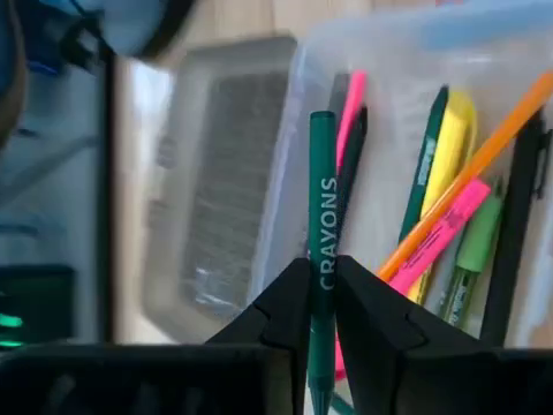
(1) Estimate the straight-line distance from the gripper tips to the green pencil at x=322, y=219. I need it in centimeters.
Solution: Looks like 2.0 cm.
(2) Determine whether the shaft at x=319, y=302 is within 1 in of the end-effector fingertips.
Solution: yes
